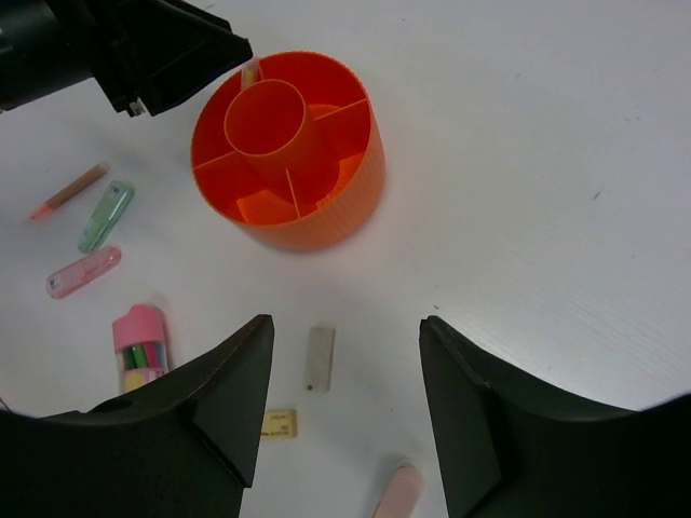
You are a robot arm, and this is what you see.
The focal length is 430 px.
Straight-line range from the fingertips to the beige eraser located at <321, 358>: nine inches.
